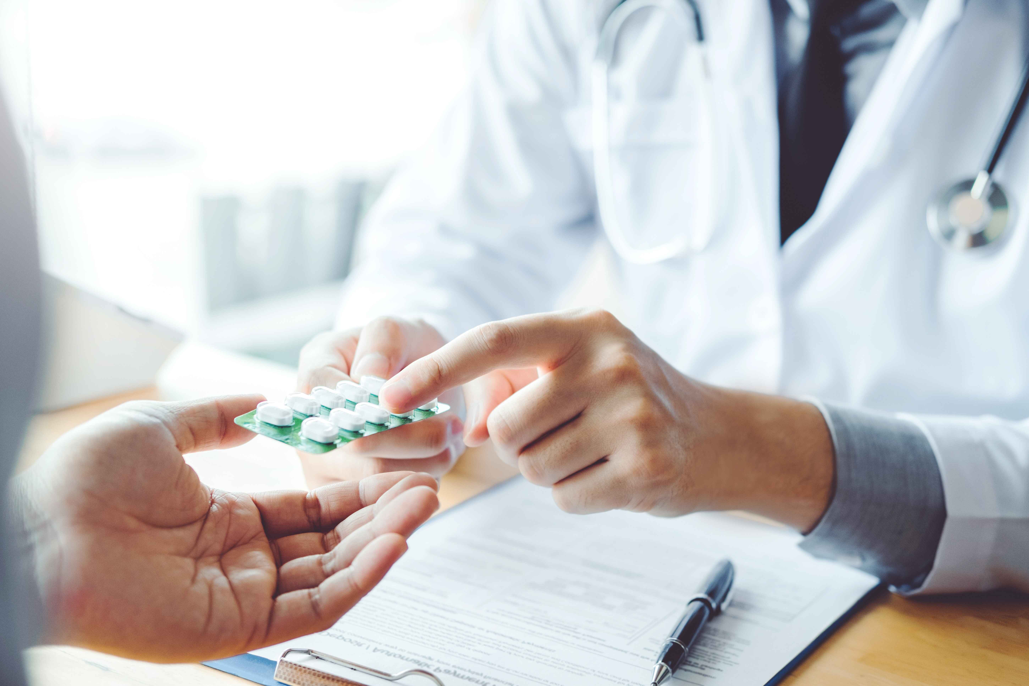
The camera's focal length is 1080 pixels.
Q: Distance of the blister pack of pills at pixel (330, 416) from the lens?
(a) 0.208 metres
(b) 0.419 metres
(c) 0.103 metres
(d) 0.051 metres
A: (b)
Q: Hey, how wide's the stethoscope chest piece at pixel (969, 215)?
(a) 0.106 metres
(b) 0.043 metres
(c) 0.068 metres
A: (b)
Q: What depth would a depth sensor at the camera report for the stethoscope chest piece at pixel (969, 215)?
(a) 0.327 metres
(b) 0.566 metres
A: (b)
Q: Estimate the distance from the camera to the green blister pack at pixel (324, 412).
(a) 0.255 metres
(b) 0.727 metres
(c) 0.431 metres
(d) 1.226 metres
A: (c)
